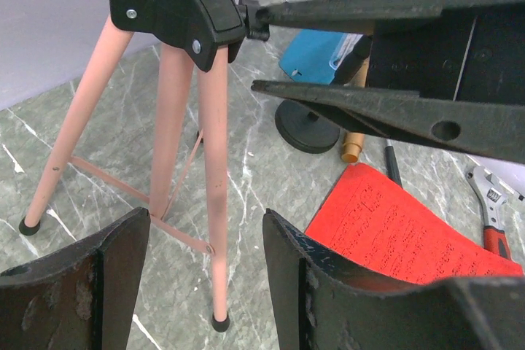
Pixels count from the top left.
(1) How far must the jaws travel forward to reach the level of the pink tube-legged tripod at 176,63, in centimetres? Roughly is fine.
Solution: 8
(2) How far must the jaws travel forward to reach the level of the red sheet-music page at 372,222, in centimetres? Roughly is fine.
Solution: 16
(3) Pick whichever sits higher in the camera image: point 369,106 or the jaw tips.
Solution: point 369,106
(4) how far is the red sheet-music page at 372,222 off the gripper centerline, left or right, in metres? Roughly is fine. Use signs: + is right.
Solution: +0.23
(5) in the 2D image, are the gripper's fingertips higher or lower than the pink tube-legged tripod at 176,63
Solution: lower
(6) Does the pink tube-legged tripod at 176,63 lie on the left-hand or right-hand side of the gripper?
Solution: left
